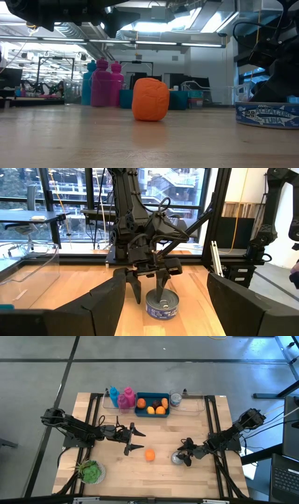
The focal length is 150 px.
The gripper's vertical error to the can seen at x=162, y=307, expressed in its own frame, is 19.9 centimeters down.
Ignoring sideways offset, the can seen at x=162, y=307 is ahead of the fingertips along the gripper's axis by 21.1 centimeters.
